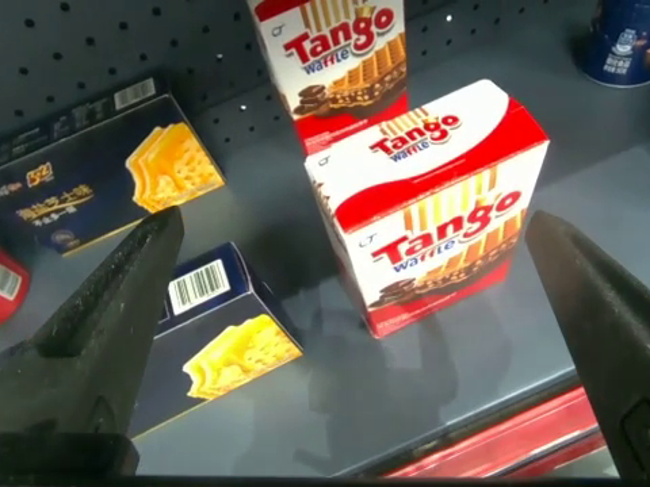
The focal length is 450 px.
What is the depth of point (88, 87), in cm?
32.5
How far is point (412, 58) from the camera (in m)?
0.404
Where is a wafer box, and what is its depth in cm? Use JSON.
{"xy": [107, 163], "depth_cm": 33.4}
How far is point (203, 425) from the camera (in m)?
0.296
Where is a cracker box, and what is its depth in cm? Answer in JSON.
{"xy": [423, 183], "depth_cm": 18.6}
